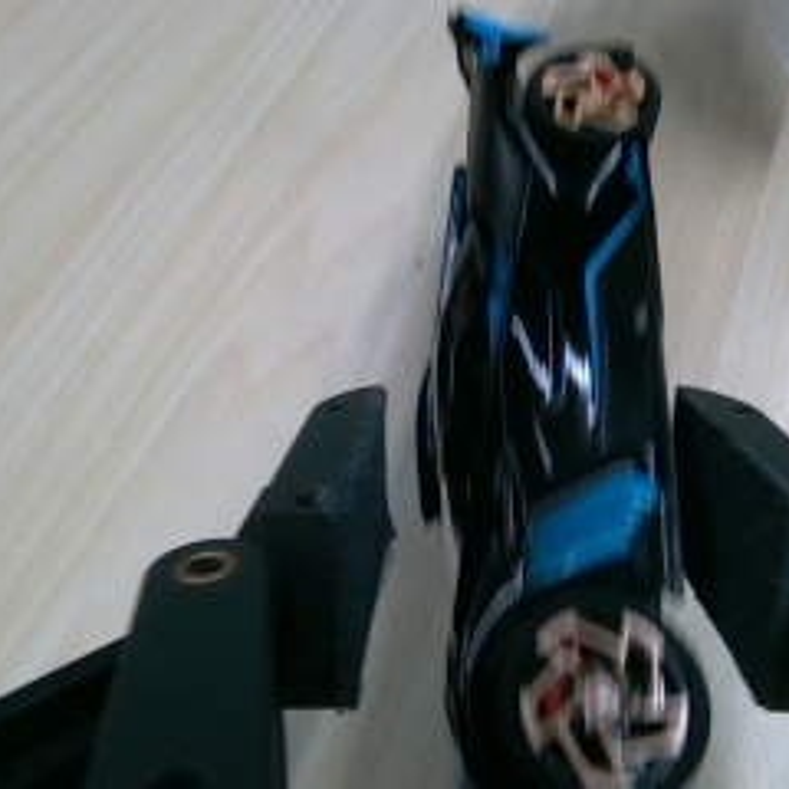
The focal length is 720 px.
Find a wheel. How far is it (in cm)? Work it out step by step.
Pixel: (596, 698)
Endpoints: (478, 688), (701, 688)
Apparent size = 701 - 478 = 223 px
Physical size ≈ 2.2 cm
Distance from the camera = focal length * physical size / apparent size = 720 * 2.2 / 223 = 7.1 cm
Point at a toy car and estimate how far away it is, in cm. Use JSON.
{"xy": [547, 452], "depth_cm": 8.3}
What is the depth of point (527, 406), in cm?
8.5
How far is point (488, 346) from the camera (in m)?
0.09
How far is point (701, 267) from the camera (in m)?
0.17
